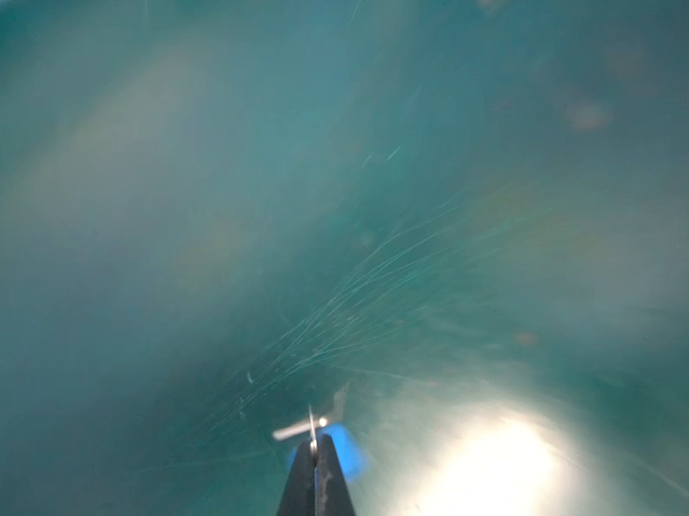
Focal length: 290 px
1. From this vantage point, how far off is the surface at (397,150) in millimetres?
189 millimetres.
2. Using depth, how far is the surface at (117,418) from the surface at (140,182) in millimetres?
129 millimetres.
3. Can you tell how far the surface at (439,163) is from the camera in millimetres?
188 millimetres.
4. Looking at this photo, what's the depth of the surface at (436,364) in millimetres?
155 millimetres.
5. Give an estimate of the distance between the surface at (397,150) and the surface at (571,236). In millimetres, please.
108 millimetres.
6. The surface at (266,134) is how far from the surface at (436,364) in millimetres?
163 millimetres.
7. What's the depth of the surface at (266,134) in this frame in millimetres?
186 millimetres.
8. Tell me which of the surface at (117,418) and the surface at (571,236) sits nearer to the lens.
The surface at (117,418).
